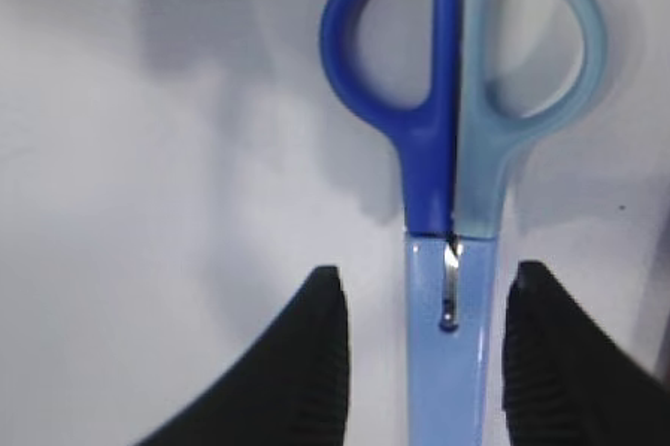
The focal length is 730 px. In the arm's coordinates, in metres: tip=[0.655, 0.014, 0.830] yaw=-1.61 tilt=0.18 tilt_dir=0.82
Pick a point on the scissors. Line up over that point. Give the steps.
Scissors: pixel (457, 143)
Where the gripper would land: (434, 228)
Offset right in the picture ≈ 0.004 m
Offset up in the picture ≈ 0.016 m
Picture right, in the arm's axes = (cos(yaw), sin(yaw)) = (cos(-1.61), sin(-1.61)) = (-0.039, -0.999)
Picture up, in the arm's axes = (-sin(yaw), cos(yaw)) = (0.999, -0.039)
Move = offset right × picture right + offset up × picture up = 0.004 × (-0.039, -0.999) + 0.016 × (0.999, -0.039) = (0.016, -0.005) m
New position = tip + move = (0.655, 0.014) + (0.016, -0.005) = (0.671, 0.009) m
Length of the move = √(0.016² + (-0.005)²) = 0.017 m
Lined up before the move (within 0.02 m)? 0.017 < 0.02, so yes
